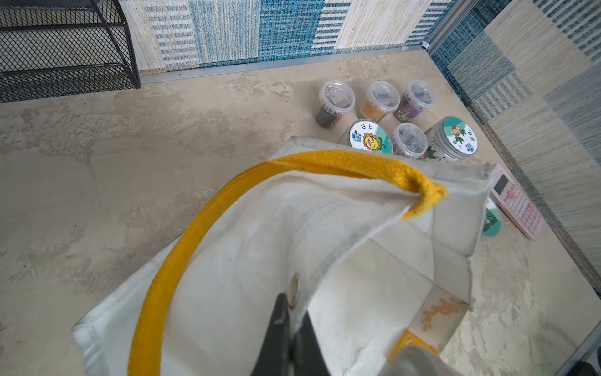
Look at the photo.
Q1. Tell me the depth offset from the metal snap @ (295, 290) to pixel (92, 189). A rough figure will do. Reply in plain English.
A1. 9 in farther.

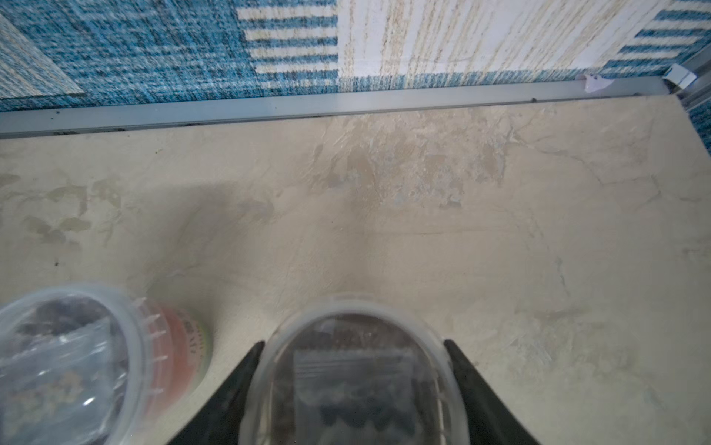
Q2. Tell me the depth offset from pixel (226, 272) to pixel (614, 131). A rough figure will do. Reply in plain English.
A2. 2 in farther.

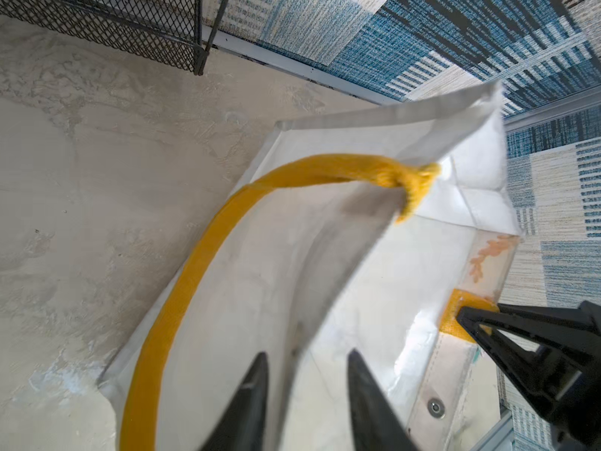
Q3. Tell me the depth offset from pixel (225, 419) to pixel (452, 61). A rough figure will do. Reply in plain English.
A3. 14 in farther.

